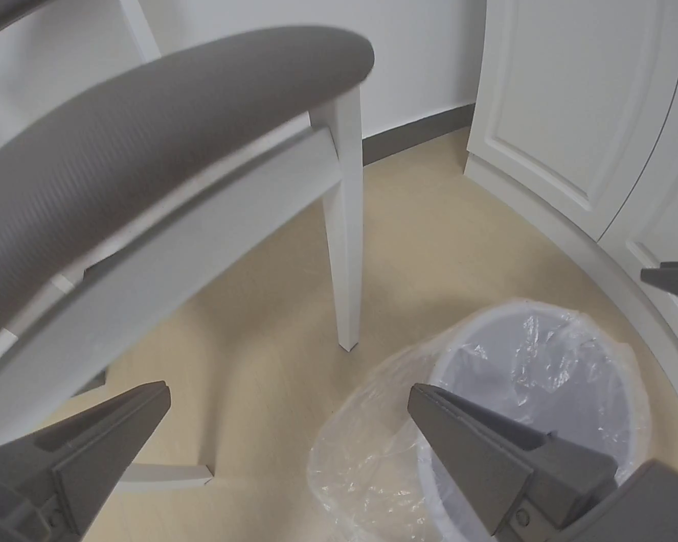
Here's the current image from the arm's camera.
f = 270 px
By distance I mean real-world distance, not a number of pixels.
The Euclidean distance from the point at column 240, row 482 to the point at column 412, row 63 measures 40.1 in.
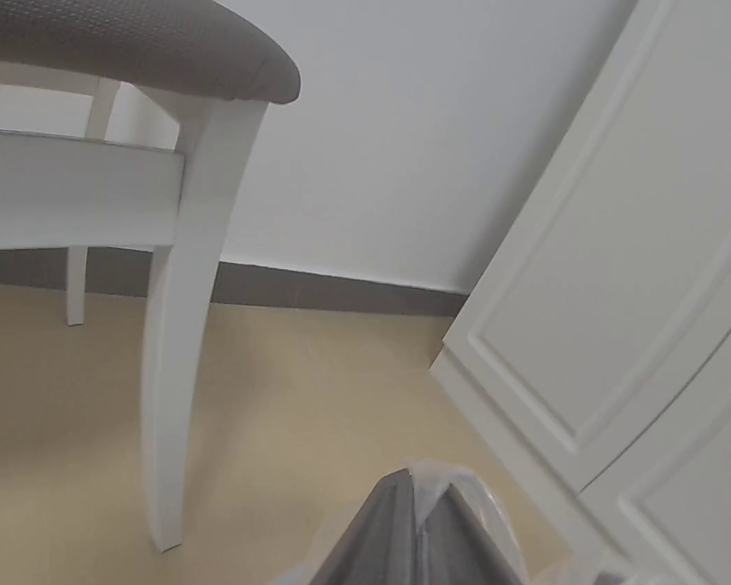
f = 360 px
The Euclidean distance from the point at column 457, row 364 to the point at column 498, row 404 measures 5.2 in.
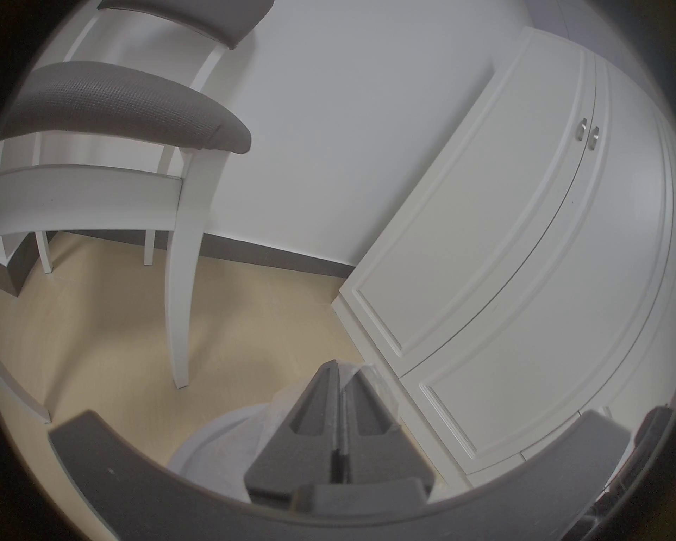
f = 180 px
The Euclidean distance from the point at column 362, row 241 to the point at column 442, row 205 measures 19.6 in.
